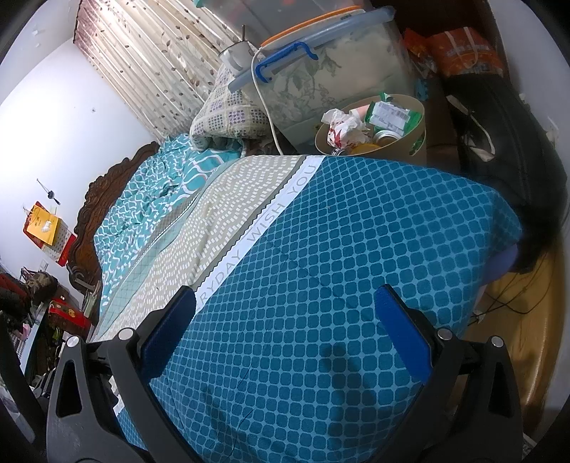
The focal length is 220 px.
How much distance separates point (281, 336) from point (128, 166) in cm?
254.3

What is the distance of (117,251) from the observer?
1.012 m

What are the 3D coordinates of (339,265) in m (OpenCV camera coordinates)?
(0.049, 0.032, 0.191)

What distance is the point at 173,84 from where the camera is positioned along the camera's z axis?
4.391 ft

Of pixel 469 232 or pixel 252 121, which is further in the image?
pixel 252 121

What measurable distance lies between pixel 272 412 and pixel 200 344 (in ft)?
0.430

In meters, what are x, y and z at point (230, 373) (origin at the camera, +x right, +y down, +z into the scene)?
(-0.054, 0.146, 0.182)

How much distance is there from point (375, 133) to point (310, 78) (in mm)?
220

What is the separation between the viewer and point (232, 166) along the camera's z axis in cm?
54.8

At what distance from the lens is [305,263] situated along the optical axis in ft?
0.710

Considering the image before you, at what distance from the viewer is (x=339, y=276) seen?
184 mm

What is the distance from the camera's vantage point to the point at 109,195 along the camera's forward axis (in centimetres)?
175.5

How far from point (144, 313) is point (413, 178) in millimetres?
520

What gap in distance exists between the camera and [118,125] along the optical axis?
5.787 feet

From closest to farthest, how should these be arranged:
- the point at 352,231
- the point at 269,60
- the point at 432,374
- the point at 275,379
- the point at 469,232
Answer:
the point at 432,374 → the point at 469,232 → the point at 275,379 → the point at 352,231 → the point at 269,60

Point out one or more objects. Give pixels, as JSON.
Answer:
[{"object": "black bag", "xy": [505, 160]}, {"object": "wooden floor", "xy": [516, 320]}]

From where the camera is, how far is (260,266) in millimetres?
251

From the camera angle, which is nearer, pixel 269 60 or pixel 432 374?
pixel 432 374
